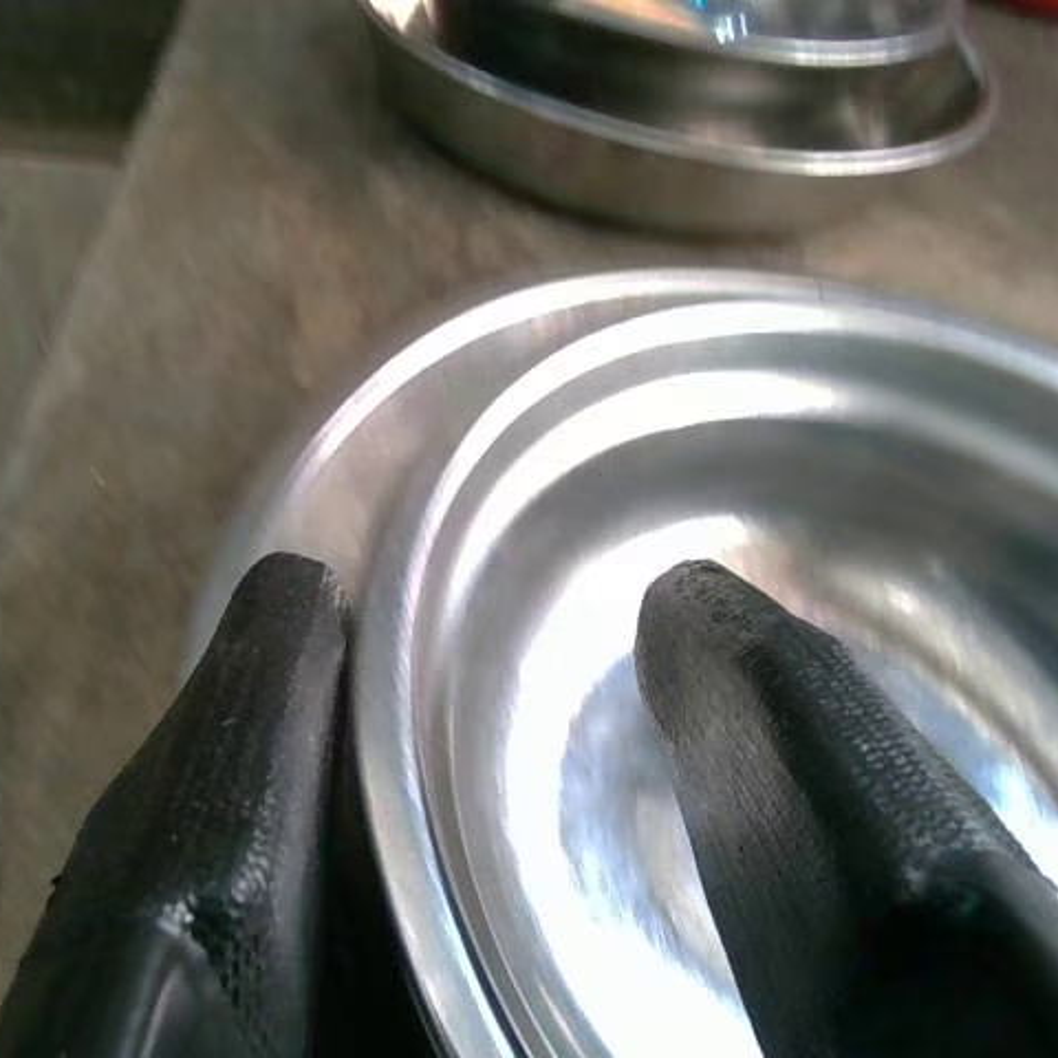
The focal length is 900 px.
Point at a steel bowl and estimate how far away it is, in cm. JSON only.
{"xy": [706, 153], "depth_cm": 19.7}
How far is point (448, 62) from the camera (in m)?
0.206
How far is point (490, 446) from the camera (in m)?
0.134
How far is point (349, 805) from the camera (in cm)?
8.8
